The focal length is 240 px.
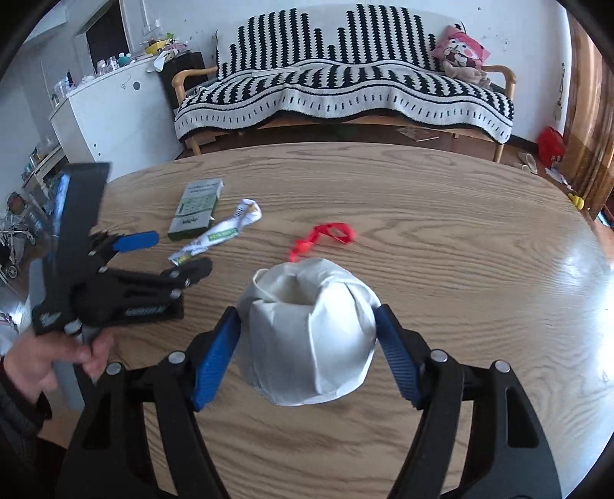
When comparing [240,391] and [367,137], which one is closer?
[240,391]

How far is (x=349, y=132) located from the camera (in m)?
1.38

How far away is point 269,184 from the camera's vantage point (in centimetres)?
30.6

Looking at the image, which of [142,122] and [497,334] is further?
[142,122]

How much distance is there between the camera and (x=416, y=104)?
0.74 m

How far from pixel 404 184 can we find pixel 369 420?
264mm

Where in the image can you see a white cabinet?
(104, 115)

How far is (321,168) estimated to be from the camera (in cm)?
31.7

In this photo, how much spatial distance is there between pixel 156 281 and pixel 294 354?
0.12 metres

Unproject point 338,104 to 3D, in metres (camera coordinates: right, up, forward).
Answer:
(0.120, 0.591, 0.813)

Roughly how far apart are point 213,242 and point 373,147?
282 mm

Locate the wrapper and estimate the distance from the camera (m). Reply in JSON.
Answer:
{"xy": [218, 233], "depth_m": 0.241}

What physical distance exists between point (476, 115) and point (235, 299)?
110.7 cm

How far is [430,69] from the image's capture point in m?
0.92

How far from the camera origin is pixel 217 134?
1.01 meters

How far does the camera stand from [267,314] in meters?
0.10

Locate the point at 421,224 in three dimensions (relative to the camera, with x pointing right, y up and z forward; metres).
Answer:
(0.121, 0.029, 0.230)

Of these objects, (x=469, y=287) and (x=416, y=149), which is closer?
(x=469, y=287)

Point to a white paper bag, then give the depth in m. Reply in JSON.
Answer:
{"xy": [307, 345], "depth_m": 0.088}

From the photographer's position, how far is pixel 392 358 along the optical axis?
86 millimetres
